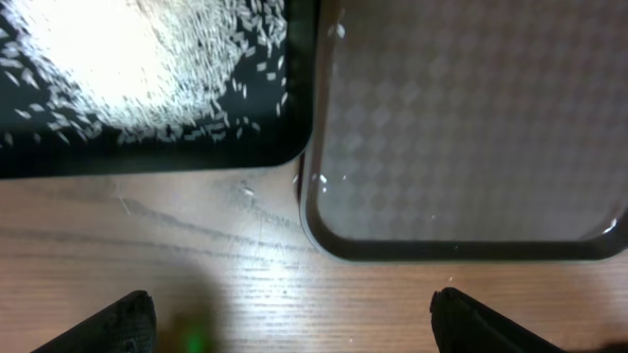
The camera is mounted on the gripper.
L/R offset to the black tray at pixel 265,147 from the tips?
1.6 centimeters left
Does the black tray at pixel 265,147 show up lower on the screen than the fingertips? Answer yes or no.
no
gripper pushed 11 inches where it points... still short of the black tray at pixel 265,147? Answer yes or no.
no
